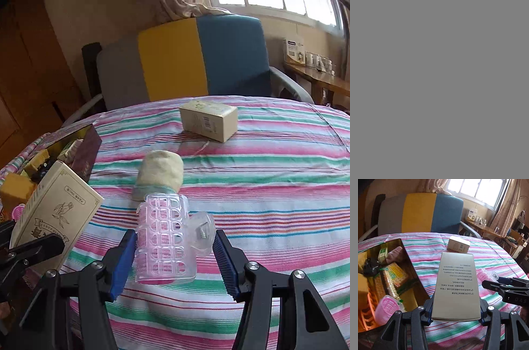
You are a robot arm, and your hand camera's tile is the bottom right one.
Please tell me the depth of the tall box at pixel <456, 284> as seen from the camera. 0.094 meters
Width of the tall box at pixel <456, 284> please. 0.051 meters
